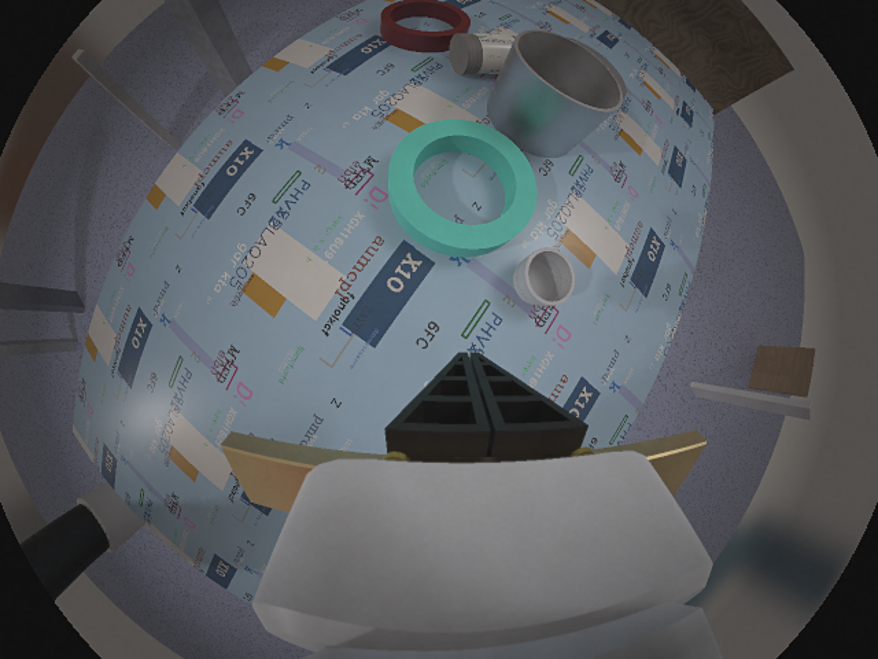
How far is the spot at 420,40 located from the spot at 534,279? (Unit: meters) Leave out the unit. 0.264
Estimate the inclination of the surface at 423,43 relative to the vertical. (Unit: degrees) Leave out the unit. 1
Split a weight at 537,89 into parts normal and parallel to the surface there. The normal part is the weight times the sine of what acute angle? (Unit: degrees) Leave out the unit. 0
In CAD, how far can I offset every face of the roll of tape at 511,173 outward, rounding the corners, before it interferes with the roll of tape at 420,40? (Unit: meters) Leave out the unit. 0.123
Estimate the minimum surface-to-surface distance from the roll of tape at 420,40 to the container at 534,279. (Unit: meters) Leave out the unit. 0.240
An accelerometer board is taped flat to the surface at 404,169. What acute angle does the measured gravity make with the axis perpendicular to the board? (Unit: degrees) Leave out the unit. 0
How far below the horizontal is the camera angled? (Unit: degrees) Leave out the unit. 82
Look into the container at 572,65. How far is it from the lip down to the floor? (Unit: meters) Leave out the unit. 0.077
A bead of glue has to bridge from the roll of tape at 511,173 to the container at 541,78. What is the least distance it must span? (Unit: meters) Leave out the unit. 0.018
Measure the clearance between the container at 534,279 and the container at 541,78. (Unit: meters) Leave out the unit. 0.097
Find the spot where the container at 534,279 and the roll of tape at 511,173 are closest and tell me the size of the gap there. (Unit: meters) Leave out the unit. 0.017
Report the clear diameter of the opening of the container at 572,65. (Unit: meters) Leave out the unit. 0.092
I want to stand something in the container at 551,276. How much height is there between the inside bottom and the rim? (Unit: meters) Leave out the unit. 0.024
